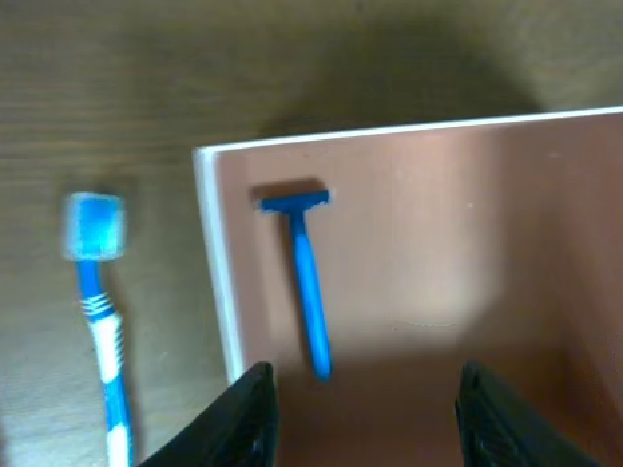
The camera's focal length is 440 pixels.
Q: Suppose a half-photo thumbnail must include the part of the container at x=496, y=233. Which half, right or left, should it show?
A: right
Q: Which way would a fan aimed from the blue toothbrush at x=92, y=209 at the blue razor at x=292, y=204 push the air, right or left as seen by the camera?
A: right
Q: If the photo were rotated 180 degrees, would the blue razor at x=292, y=204 be to the right or left of the blue toothbrush at x=92, y=209?
A: left
